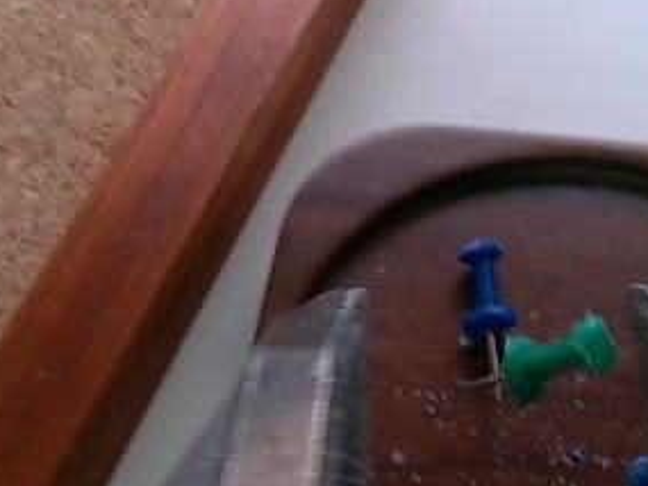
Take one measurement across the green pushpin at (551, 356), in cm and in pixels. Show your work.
Physical span ≈ 1.5 cm
Edges: (506, 375), (607, 334)
Span in pixels = √((607 - 506)² + (375 - 334)²) = 109 px
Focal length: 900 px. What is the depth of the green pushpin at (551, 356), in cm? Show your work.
Distance from the camera = focal length × physical span / span in pixels = 900 × 1.5 / 109 = 12.4 cm
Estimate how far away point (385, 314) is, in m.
0.13
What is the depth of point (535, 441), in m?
0.12
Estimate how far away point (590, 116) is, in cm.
15.7
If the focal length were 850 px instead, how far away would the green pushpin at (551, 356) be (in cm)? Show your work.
Distance from the camera = focal length × physical span / span in pixels = 850 × 1.5 / 109 = 11.7 cm
